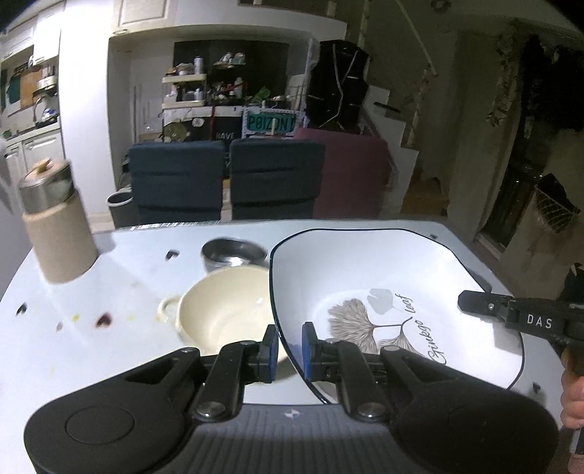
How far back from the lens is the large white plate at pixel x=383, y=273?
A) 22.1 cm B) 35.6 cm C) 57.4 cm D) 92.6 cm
A) 22.1 cm
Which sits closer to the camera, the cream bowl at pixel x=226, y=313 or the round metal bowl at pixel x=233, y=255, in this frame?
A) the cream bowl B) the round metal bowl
A) the cream bowl
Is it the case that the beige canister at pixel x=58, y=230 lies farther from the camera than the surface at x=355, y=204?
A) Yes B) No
B) No
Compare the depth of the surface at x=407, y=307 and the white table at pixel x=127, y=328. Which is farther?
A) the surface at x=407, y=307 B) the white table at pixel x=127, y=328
B) the white table at pixel x=127, y=328
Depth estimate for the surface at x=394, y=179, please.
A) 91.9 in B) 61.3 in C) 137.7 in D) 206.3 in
A) 91.9 in
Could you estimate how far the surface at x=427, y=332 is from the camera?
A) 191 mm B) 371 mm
A) 191 mm
